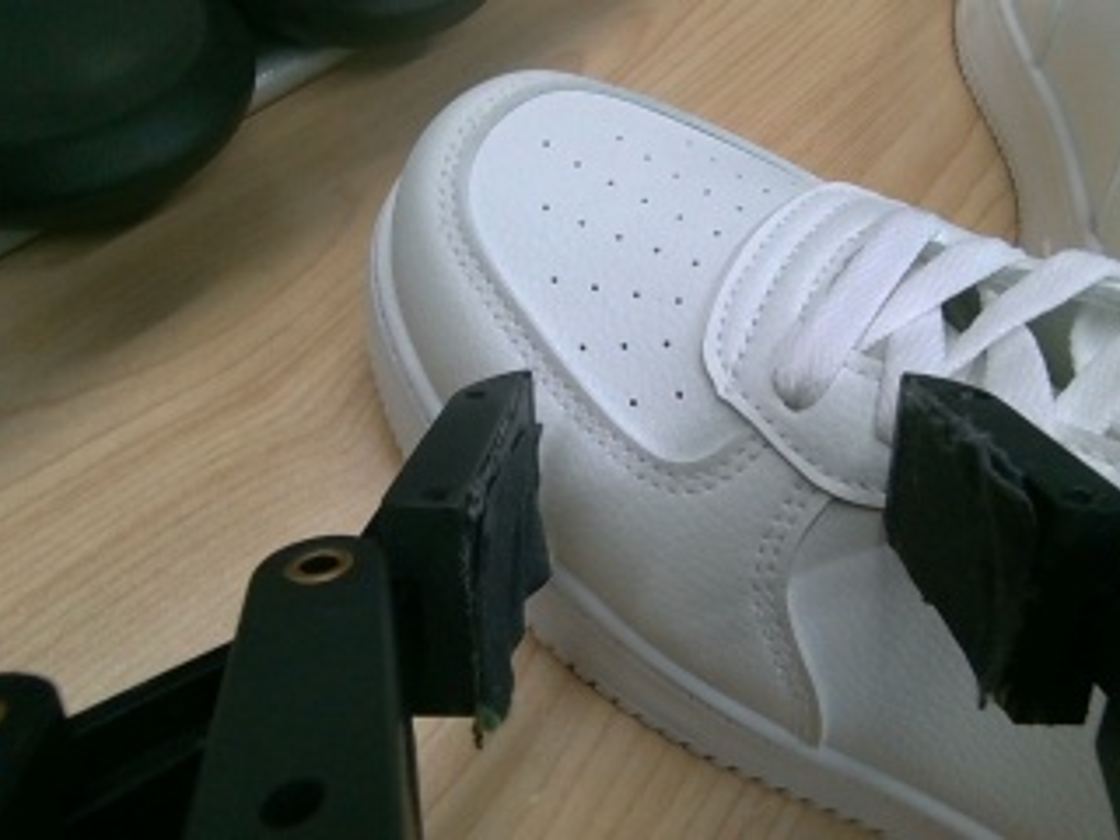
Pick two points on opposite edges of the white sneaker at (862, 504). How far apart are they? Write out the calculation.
Physical size ≈ 10.2 cm
Opposite edges: (787, 787), (938, 222)
Size in the image = √((938 − 787)² + (787 − 222)²) = 585 px
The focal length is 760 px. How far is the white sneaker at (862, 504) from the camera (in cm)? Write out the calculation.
Depth = focal length × physical size ÷ size in the image = 760 × 10.2 ÷ 585 = 13.3 cm
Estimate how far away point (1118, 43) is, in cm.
21.5
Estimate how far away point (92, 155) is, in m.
0.143
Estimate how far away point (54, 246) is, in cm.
16.8
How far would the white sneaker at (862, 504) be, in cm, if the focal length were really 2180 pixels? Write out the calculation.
Depth = focal length × physical size ÷ size in the image = 2180 × 10.2 ÷ 585 = 38.0 cm
